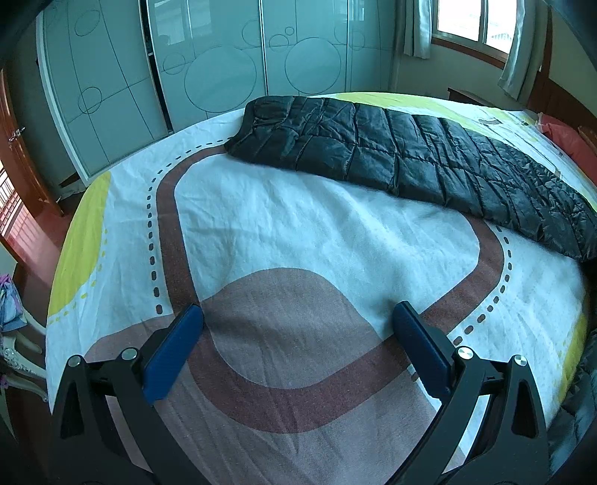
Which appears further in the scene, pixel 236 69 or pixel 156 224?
pixel 236 69

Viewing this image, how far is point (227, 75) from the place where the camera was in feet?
4.200

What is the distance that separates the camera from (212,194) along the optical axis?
16.5cm

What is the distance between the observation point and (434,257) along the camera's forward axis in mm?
125

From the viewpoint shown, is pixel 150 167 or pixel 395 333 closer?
pixel 395 333

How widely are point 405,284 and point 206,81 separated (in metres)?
1.770

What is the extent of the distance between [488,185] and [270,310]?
213 mm

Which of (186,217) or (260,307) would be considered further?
(186,217)

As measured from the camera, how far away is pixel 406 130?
0.205 meters

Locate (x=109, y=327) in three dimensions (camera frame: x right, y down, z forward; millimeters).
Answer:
(-118, 53, 100)

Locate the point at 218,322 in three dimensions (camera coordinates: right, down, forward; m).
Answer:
(-0.041, 0.040, 0.107)

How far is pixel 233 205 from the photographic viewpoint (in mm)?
157

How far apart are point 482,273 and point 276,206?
148 millimetres

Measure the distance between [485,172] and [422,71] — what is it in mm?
2201

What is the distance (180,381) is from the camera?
0.278 ft

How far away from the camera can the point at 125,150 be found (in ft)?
4.318

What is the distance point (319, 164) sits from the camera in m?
0.174

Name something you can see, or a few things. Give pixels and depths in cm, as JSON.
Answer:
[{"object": "black quilted puffer coat", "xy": [403, 157], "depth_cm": 17.8}, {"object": "bedsheet", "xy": [298, 231], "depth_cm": 14.1}]
